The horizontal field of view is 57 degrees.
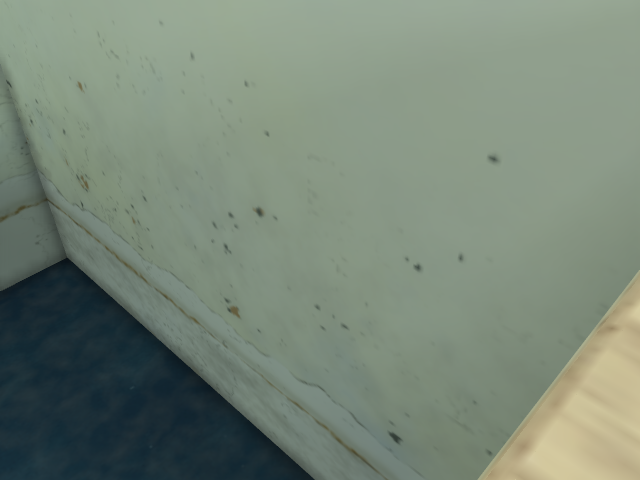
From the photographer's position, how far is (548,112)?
36.4cm

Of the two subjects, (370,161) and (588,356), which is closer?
(588,356)

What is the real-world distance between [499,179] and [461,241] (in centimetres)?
6.9

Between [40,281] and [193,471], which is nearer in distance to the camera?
[193,471]

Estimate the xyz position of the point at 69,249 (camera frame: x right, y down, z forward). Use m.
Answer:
(-0.535, 0.020, 1.255)

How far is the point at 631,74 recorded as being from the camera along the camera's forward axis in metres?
0.321

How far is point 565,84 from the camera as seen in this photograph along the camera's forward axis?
1.143 ft

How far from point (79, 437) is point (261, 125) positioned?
2.170 ft

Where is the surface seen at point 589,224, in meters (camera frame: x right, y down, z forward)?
(0.174, -0.010, 0.380)

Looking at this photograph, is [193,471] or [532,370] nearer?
[532,370]

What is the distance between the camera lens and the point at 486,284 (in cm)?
46.6

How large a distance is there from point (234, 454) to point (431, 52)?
0.736 metres

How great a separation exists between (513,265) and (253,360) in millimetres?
503

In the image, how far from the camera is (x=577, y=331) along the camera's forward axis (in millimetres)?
426

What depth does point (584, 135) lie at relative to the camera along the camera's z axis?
1.164ft

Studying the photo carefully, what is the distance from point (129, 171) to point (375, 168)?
480 millimetres

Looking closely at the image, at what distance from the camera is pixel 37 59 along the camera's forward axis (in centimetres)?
89.3

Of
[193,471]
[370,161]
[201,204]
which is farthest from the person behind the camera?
[193,471]

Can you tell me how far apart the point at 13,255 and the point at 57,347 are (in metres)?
0.239

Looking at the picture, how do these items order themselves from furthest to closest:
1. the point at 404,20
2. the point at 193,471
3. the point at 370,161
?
1. the point at 193,471
2. the point at 370,161
3. the point at 404,20

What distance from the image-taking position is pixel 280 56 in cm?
51.1

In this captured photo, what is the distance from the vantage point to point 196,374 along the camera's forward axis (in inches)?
41.37

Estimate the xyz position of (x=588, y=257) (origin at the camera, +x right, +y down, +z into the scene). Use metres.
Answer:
(0.179, 0.012, 0.391)
